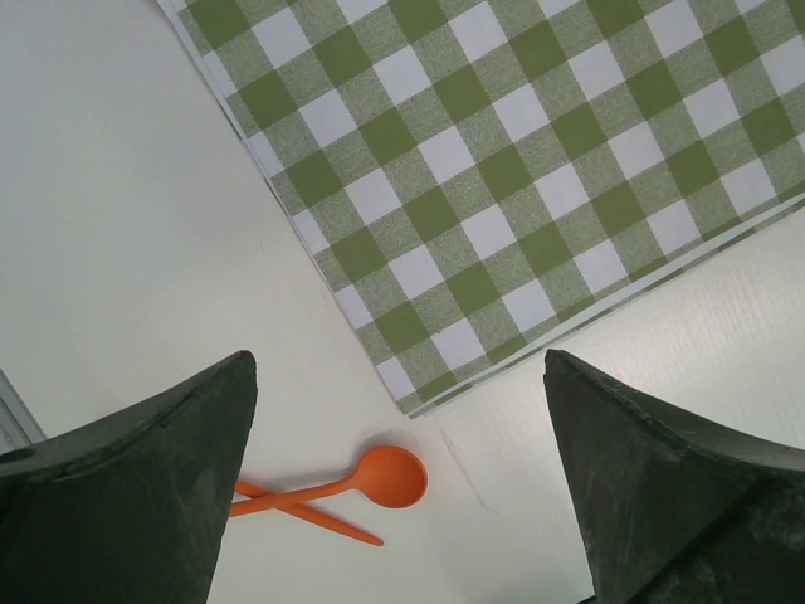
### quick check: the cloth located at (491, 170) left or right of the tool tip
right

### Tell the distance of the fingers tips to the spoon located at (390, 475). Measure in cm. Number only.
18

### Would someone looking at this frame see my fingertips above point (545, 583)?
yes

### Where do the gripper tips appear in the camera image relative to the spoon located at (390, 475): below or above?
above

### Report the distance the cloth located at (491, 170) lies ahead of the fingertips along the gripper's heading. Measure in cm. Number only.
16

